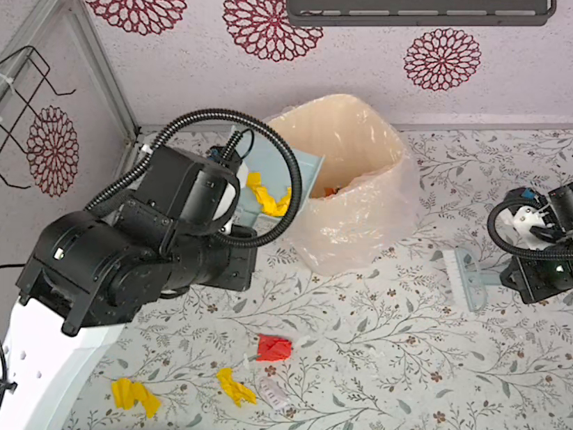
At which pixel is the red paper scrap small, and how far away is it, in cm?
(268, 348), 88.9 cm
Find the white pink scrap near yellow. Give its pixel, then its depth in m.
(273, 391), 0.848 m
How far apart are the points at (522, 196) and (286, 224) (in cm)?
36.6
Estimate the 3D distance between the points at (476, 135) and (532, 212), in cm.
55.9
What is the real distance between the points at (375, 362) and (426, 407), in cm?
10.9
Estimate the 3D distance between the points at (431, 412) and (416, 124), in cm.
67.5
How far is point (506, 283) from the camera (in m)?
0.760
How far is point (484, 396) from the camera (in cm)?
85.2
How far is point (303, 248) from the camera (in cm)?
84.5
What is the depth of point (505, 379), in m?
0.870
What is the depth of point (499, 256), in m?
1.021
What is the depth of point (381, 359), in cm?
89.4
